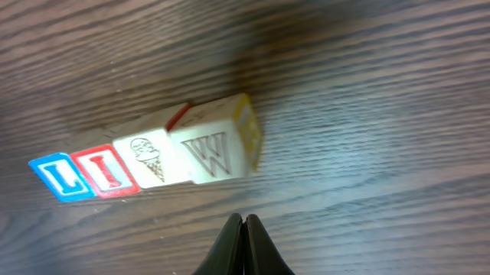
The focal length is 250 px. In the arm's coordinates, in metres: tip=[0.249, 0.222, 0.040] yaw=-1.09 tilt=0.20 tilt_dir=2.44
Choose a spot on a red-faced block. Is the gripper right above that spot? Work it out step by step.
Red-faced block: pixel (97, 160)
Spot straight below the gripper: (259, 157)
Offset right in the image ~ -0.076 m
Offset up in the image ~ 0.008 m
Image right, in the arm's axes = (cos(yaw), sin(yaw)) = (cos(-1.09), sin(-1.09)) = (0.462, -0.887)
Image up, in the arm's axes = (-sin(yaw), cos(yaw)) = (0.887, 0.462)
Move = offset right * image right + offset up * image up = -0.076 * (0.462, -0.887) + 0.008 * (0.887, 0.462) = (-0.028, 0.071) m
Target = tip + move = (0.249, 0.222) + (-0.028, 0.071) = (0.221, 0.293) m
Length of the move = sqrt((-0.028)**2 + 0.071**2) = 0.076 m
Lined up (within 0.02 m)? 0.076 >= 0.02, so no
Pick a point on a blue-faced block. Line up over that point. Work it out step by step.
Blue-faced block: pixel (55, 168)
Spot straight below the gripper: (259, 157)
Offset right in the image ~ -0.105 m
Offset up in the image ~ -0.002 m
Image right, in the arm's axes = (cos(yaw), sin(yaw)) = (cos(-1.09), sin(-1.09)) = (0.462, -0.887)
Image up, in the arm's axes = (-sin(yaw), cos(yaw)) = (0.887, 0.462)
Move = offset right * image right + offset up * image up = -0.105 * (0.462, -0.887) + (-0.002) * (0.887, 0.462) = (-0.050, 0.092) m
Target = tip + move = (0.249, 0.222) + (-0.050, 0.092) = (0.199, 0.314) m
Length of the move = sqrt((-0.050)**2 + 0.092**2) = 0.105 m
Already lined up (within 0.02 m)? 0.105 >= 0.02, so no
